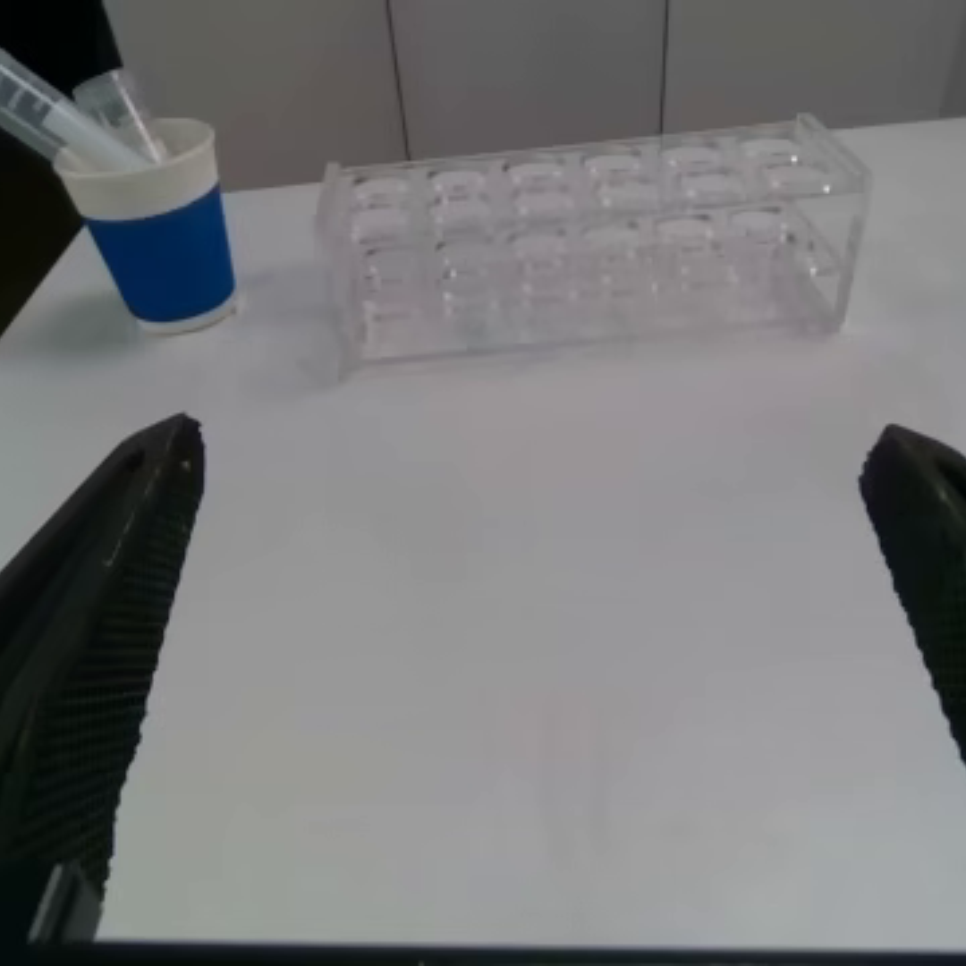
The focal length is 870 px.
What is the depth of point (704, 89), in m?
1.271
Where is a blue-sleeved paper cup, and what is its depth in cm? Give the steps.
Location: (154, 210)
Edge pixels: (140, 169), (190, 327)
Span in the image = √((190 − 140)² + (327 − 169)²) = 166 px
Real span ≈ 8.6 cm
Distance = focal length × real span ÷ span in the image = 870 × 8.6 ÷ 166 = 45.1 cm
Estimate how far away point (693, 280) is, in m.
0.403
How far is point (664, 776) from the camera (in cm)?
24.6
